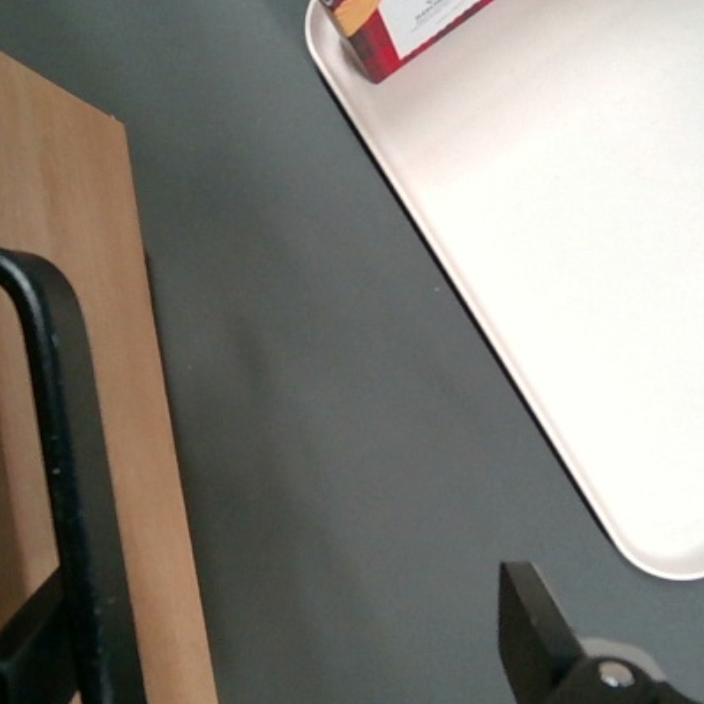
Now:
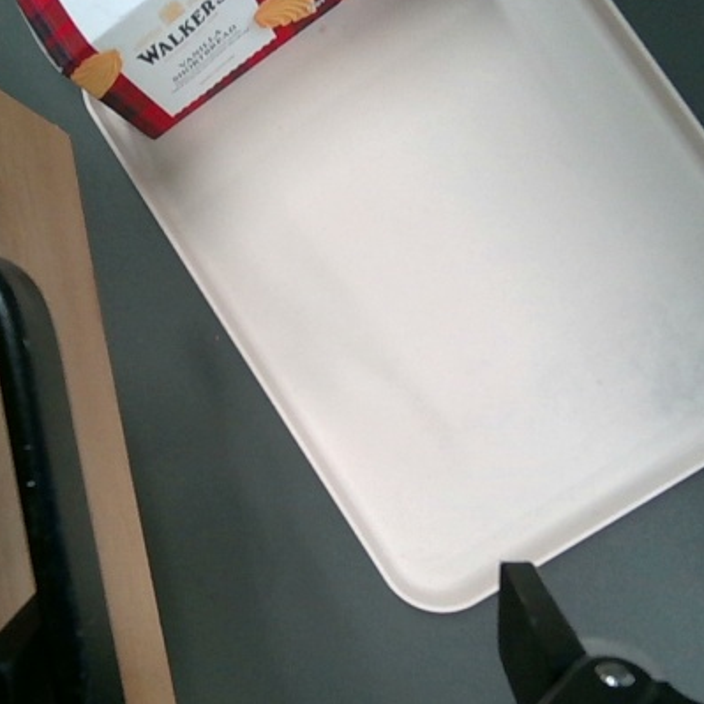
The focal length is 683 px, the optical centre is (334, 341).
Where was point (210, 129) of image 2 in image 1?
[433, 74]
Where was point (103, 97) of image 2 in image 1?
[352, 35]
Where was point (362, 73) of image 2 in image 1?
[604, 11]
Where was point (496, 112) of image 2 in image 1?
out of view
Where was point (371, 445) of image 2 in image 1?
[601, 404]
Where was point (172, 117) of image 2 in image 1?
[399, 60]
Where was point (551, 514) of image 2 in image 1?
out of view
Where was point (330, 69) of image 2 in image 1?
[569, 8]
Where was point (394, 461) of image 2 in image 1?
[625, 421]
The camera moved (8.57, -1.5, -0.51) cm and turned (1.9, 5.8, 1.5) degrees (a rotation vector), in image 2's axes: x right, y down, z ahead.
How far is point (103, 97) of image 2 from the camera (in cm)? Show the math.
In image 1: (352, 35)
Lens distortion: small
Corrected for the turn = (352, 35) rotated by (-1.9, -5.8, -1.5) degrees = (275, 61)
Shift in x = 275 − 103 = 172 px
Pixels from centre = 275 − 334 = -59 px
Depth = (focal length × move right − pixels from centre × move ahead) / shift = (683 × 8.57 − (-59) × (-0.51)) / 172 = (5853.31 − 30.09) / 172 = 5823.22 / 172 = 33.9 cm
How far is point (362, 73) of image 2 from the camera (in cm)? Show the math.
In image 1: (604, 11)
Lens distortion: small
Corrected for the turn = (604, 11) rotated by (-1.9, -5.8, -1.5) degrees = (516, 43)
Shift in x = 516 − 362 = 154 px
Pixels from centre = 516 − 334 = 182 px
Depth = (focal length × move right − pixels from centre × move ahead) / shift = (683 × 8.57 − 182 × (-0.51)) / 154 = (5853.31 − (-92.82)) / 154 = 5946.13 / 154 = 38.6 cm
